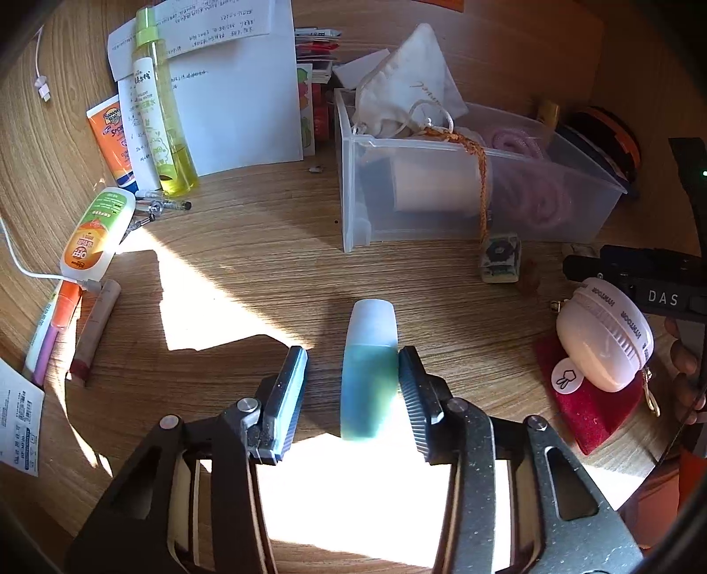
What's the distance to the white cap at (372, 324) from the camera position? -> 11.3 cm
Guess how far the yellow spray bottle at (163, 114) is from the lens. -> 16.6 cm
In the real world, how wide is the white cap at (372, 324)? -> 2.1 cm
